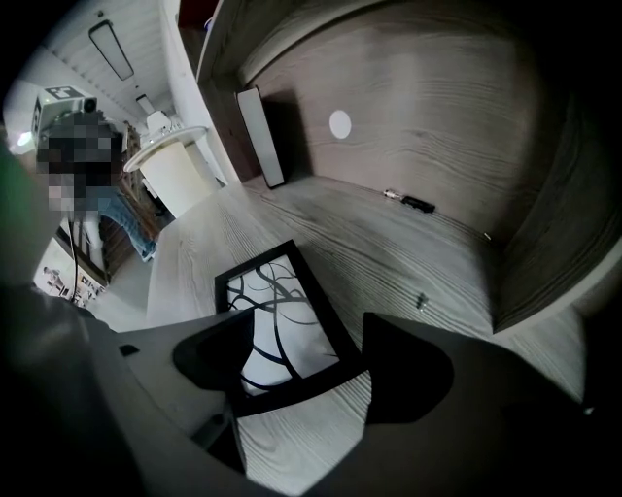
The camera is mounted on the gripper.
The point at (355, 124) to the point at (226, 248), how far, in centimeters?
It's about 29.7 cm.
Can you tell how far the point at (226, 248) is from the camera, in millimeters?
It's roughly 230 mm from the lens.
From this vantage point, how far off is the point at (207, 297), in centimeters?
Estimated at 16.9 cm.
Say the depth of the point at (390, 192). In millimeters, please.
I'd estimate 224 mm.
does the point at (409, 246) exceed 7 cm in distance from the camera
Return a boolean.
true
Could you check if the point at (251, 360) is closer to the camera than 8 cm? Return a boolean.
false
